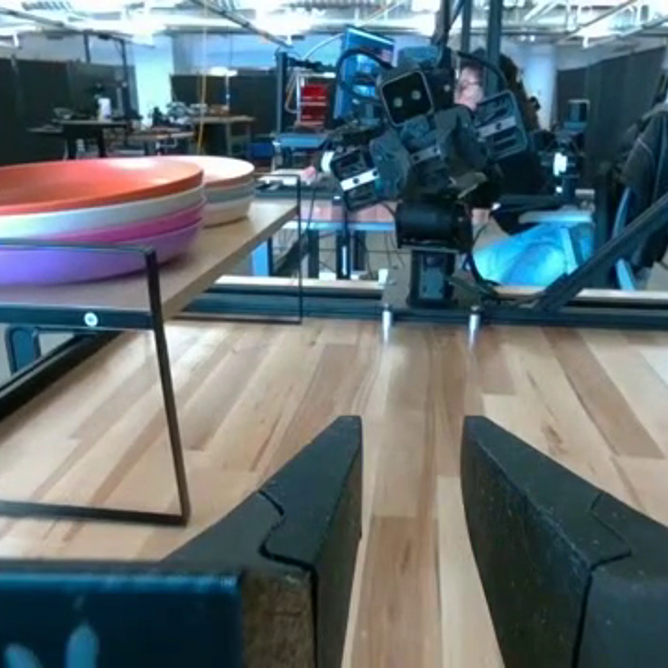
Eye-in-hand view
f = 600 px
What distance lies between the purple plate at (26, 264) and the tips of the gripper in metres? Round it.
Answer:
0.30
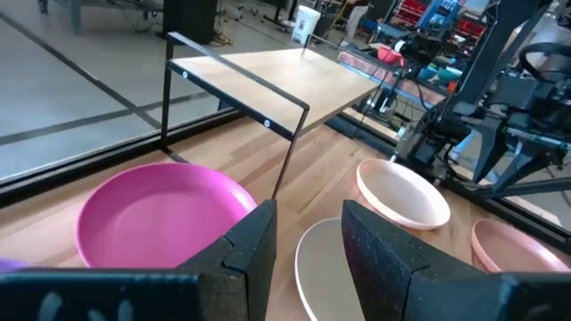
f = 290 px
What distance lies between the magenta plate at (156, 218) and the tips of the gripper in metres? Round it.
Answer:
0.29
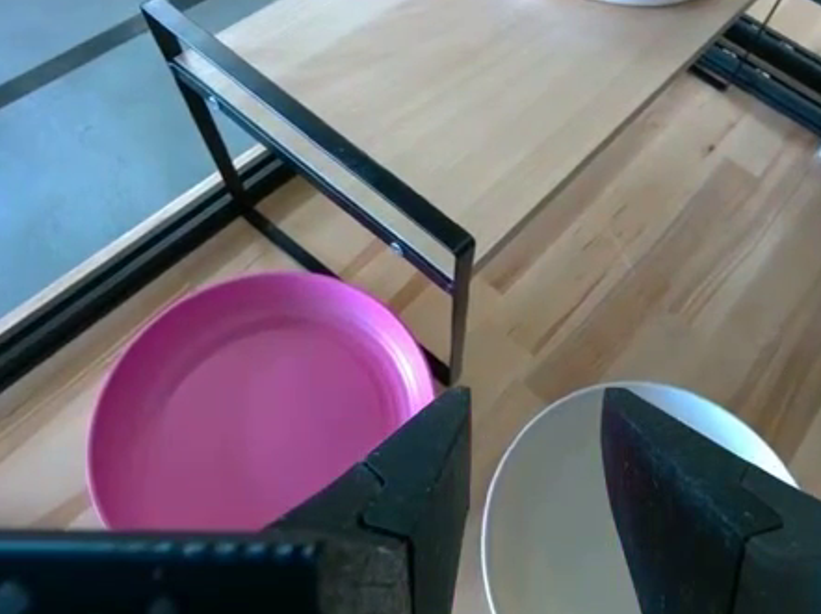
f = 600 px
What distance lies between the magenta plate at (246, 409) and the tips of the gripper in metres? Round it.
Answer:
0.31
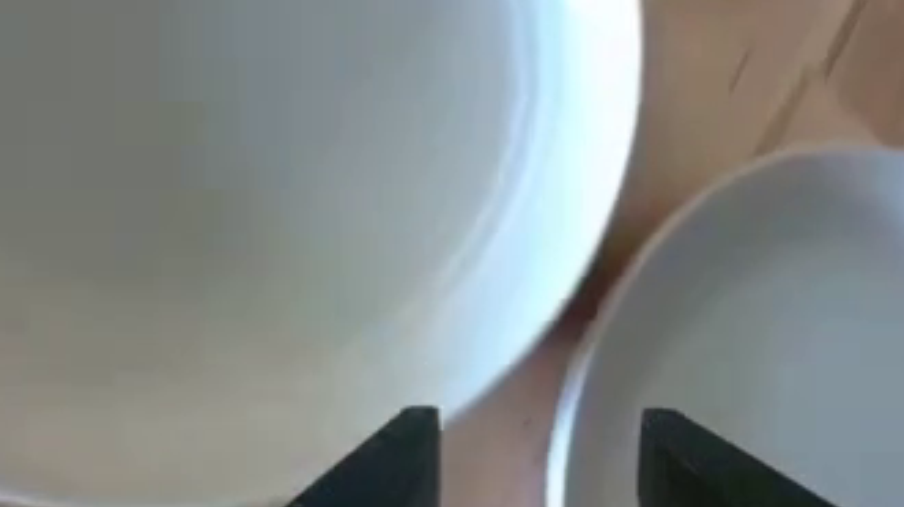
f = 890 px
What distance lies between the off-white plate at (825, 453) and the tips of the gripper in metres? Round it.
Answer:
0.18
